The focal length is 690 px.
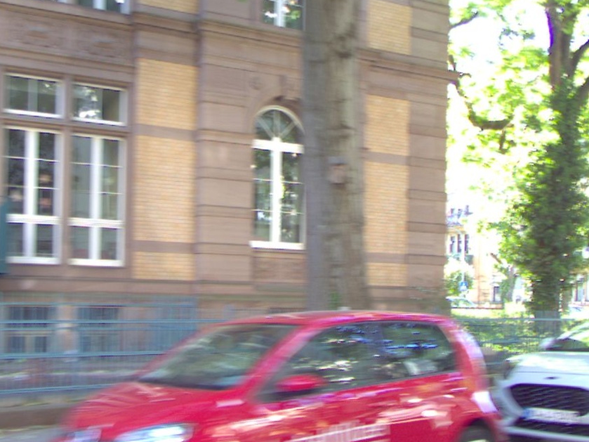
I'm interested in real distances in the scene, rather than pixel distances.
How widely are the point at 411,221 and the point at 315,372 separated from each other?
510 inches

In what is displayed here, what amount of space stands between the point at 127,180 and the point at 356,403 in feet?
32.1

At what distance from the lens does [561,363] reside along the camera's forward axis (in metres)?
7.43

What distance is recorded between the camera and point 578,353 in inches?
304

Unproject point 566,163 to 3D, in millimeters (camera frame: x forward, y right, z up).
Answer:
(18974, 6739, 1327)

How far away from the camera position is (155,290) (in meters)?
13.4

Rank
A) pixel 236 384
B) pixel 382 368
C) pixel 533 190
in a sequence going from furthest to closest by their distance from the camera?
pixel 533 190
pixel 382 368
pixel 236 384

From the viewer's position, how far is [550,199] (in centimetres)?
1927

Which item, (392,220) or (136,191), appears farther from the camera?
(392,220)

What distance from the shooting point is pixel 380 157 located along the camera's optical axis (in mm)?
16783

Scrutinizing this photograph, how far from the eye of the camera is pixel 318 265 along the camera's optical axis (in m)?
10.6

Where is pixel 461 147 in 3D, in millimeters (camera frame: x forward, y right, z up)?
(23727, 5239, 2190)

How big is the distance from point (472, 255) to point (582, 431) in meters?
54.2

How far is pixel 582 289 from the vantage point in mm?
51716

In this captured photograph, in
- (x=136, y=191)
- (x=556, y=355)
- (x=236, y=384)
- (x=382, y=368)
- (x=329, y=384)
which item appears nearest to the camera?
(x=236, y=384)

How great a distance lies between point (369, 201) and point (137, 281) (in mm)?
5936

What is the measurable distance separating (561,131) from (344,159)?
1086cm

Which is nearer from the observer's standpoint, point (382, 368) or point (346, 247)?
point (382, 368)

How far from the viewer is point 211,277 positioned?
14.0 m

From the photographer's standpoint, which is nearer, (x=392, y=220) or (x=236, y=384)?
(x=236, y=384)

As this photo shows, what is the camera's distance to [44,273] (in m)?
12.5

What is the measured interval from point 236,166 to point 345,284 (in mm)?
4735

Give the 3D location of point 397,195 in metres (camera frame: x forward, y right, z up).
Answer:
(17.00, 2.36, 0.56)
